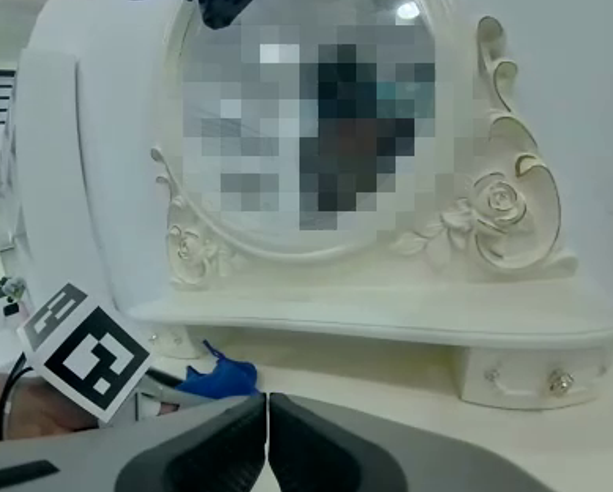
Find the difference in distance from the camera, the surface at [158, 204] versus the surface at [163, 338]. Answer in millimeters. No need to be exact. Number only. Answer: 171
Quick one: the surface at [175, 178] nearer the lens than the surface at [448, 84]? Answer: Nope
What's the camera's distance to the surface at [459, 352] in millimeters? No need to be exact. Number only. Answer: 220
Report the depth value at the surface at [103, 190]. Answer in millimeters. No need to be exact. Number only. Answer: 634
